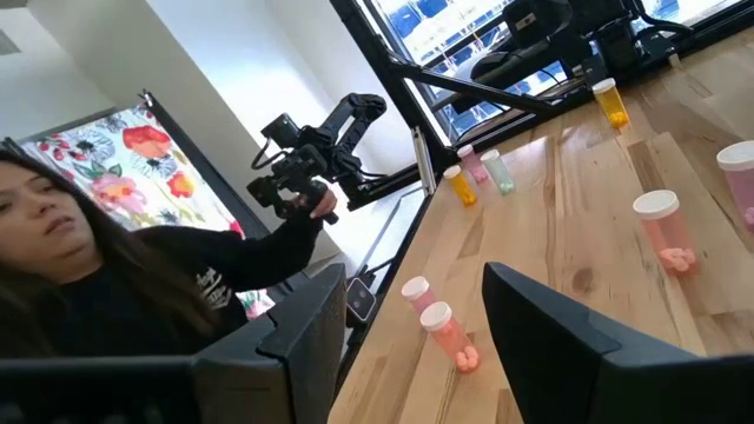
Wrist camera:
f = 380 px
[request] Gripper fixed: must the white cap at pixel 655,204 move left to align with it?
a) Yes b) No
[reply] a)
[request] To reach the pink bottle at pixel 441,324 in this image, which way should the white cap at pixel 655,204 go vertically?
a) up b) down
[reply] b)
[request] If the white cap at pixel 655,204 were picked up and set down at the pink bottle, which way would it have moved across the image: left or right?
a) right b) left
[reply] b)
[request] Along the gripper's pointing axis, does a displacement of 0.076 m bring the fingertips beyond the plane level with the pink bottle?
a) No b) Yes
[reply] a)
